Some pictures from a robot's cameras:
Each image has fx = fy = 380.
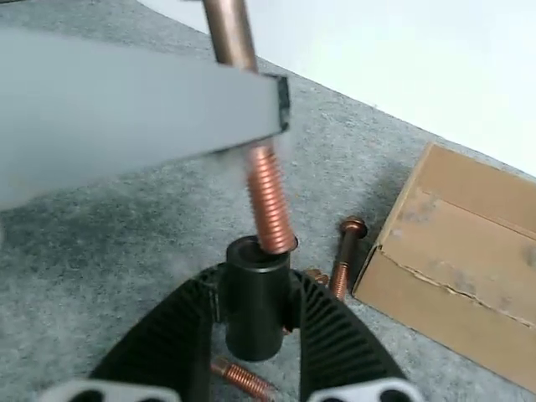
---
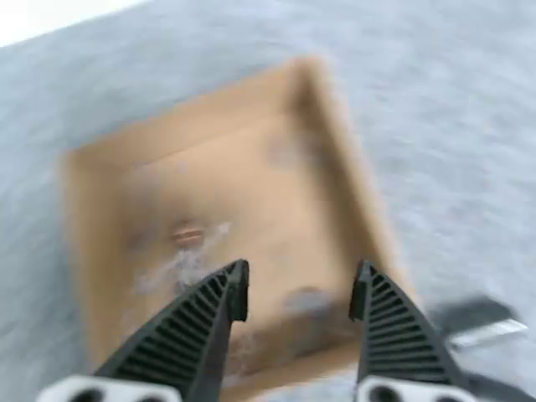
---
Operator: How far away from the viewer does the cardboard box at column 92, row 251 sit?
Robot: About 0.208 meters
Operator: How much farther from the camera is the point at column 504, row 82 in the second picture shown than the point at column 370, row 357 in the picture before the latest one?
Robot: 0.151 meters
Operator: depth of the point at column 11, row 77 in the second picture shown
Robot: About 0.311 meters
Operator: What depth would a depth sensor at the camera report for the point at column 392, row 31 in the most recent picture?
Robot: About 0.258 meters
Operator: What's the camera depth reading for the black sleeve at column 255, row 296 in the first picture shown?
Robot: About 0.110 meters
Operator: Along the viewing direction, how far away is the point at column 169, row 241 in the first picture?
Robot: About 0.268 meters
